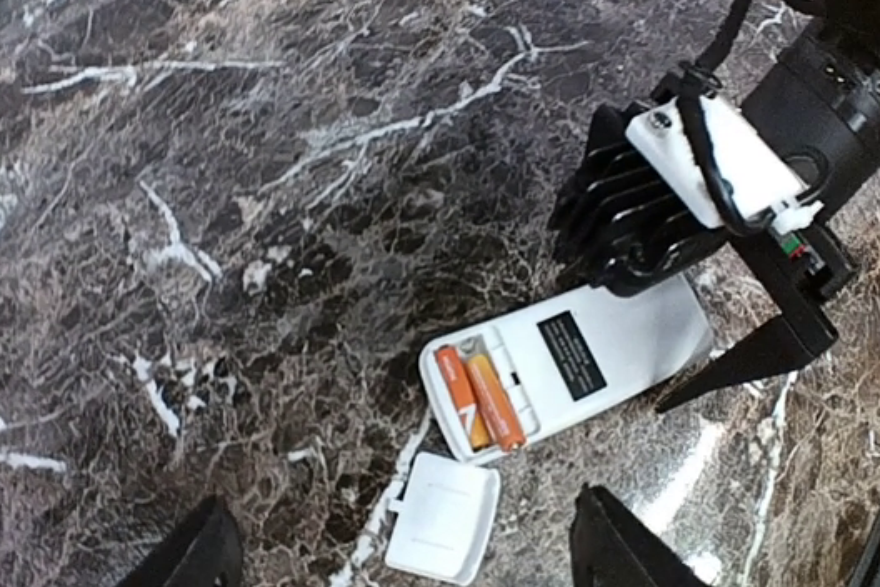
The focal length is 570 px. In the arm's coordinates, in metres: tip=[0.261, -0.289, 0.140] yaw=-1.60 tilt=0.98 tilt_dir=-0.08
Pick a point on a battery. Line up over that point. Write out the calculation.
Battery: pixel (447, 357)
Going straight down, the gripper lands at: (380, 532)
Gap right in the image ≈ 0.026 m
Gap up in the image ≈ 0.070 m
Image right, in the arm's axes = (cos(yaw), sin(yaw)) = (cos(-1.60), sin(-1.60)) = (-0.029, -1.000)
Image up, in the arm's axes = (-sin(yaw), cos(yaw)) = (1.000, -0.029)
Move = gap right · image right + gap up · image up = 0.026 · (-0.029, -1.000) + 0.070 · (1.000, -0.029) = (0.069, -0.028) m
Target = tip + move = (0.261, -0.289) + (0.069, -0.028) = (0.330, -0.317) m
Distance to move = √(0.069² + (-0.028)²) = 0.074 m
Already lined up (within 0.02 m)? 0.074 ≥ 0.02, so no
